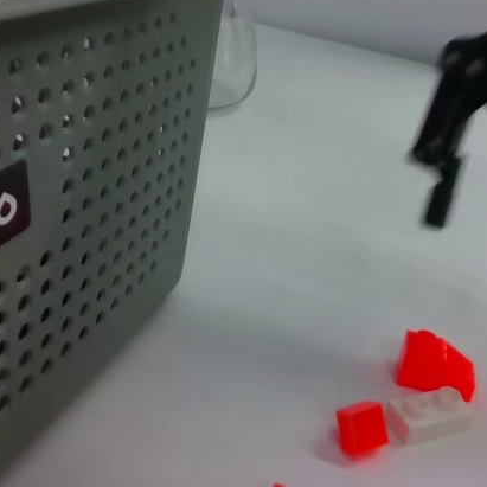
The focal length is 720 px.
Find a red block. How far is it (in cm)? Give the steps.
Position in the image: (435, 363)
Edges: (401, 356), (474, 371)
Size in the image = √((474 − 401)² + (371 − 356)²) = 75 px
Physical size ≈ 3.1 cm
Depth = focal length × physical size / size in the image = 720 × 3.1 / 75 = 29.8 cm
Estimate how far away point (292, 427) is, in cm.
28.1
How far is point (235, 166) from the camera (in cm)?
48.9
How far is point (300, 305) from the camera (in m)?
0.354
